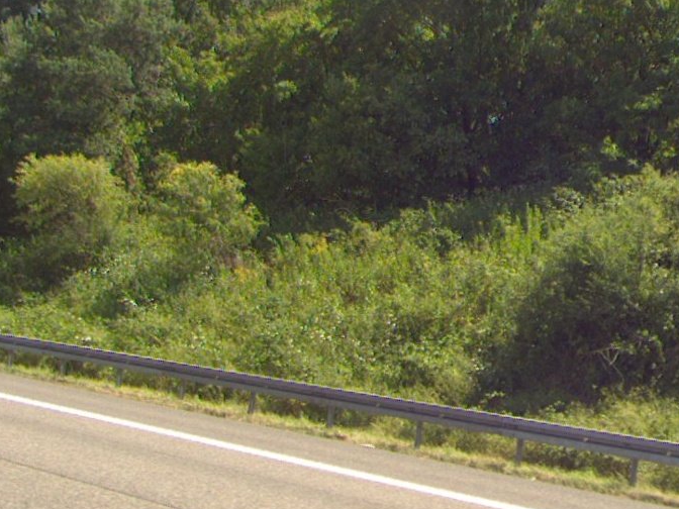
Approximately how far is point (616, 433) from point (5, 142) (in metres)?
27.0

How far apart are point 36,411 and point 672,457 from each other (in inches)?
367

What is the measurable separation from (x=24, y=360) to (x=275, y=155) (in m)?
9.99

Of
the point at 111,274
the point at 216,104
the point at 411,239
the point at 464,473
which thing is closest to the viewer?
the point at 464,473

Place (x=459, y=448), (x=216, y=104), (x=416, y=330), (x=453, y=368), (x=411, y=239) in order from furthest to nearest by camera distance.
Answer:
(x=216, y=104)
(x=411, y=239)
(x=416, y=330)
(x=453, y=368)
(x=459, y=448)

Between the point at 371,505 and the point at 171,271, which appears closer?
the point at 371,505

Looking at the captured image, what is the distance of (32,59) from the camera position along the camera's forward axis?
38058mm

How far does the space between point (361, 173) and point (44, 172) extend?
31.2 feet

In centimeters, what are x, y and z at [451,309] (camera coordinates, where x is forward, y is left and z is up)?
(2258, -253, -118)

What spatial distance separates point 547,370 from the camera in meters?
19.2

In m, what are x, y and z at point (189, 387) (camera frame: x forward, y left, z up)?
(22.90, 3.19, -2.85)

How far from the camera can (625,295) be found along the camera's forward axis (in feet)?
60.4

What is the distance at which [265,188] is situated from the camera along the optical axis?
1298 inches

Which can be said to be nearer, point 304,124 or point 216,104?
point 304,124

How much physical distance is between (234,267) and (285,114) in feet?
32.7

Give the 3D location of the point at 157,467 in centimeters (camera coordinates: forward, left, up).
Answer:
(1102, 189, -219)

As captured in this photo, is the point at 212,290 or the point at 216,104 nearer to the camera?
the point at 212,290

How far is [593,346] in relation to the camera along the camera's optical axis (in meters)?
19.0

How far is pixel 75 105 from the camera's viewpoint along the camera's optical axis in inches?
1473

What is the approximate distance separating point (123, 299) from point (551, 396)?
13723 mm

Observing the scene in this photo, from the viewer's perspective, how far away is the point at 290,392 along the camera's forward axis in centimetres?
1804

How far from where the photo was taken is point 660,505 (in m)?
12.5

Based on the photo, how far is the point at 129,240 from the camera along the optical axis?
3241cm
